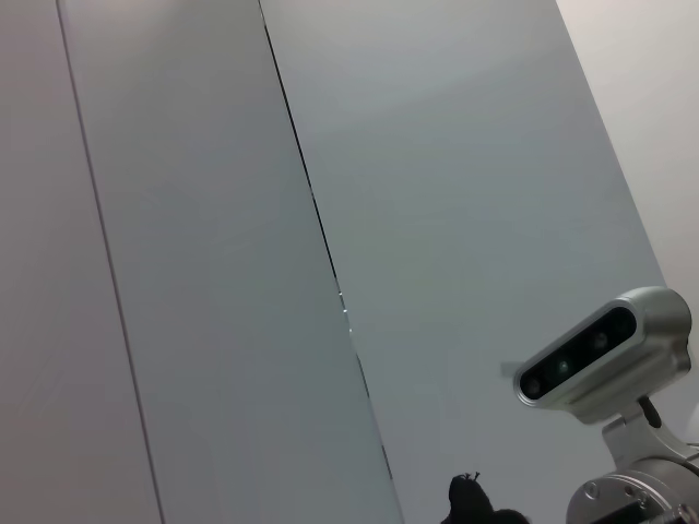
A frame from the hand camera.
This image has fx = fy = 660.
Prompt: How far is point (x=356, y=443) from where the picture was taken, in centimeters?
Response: approx. 87.8 centimeters

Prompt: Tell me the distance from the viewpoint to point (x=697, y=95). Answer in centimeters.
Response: approx. 121.7 centimeters

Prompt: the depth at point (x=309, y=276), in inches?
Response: approx. 36.3 inches

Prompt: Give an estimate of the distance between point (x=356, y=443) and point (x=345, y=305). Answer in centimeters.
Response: approx. 20.3 centimeters

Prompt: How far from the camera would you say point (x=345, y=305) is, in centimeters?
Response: approx. 97.8 centimeters

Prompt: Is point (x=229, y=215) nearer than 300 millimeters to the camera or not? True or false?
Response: false

